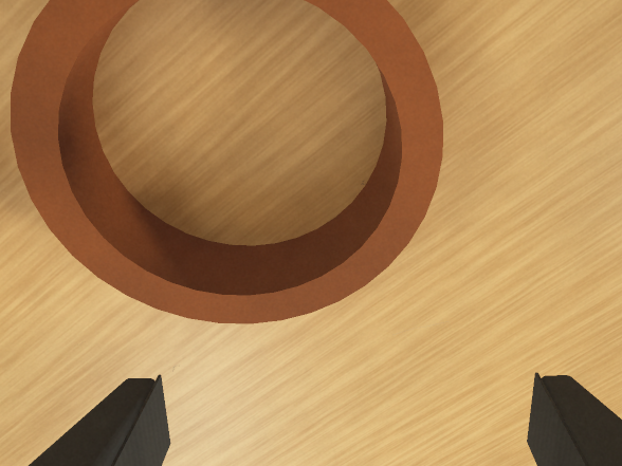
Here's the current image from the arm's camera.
[INFO] gripper-frame vertical shift to the spot at (296, 201): up 1 inch
[INFO] sideways offset of the roll of tape at (167, 252) from fingertips: left 2 inches
[INFO] the roll of tape at (167, 252) depth: 6 inches
[INFO] forward fingertip travel left to the spot at (296, 201): 2 inches
[INFO] the spot at (352, 187) approach-axis distance ahead of gripper: 2 inches
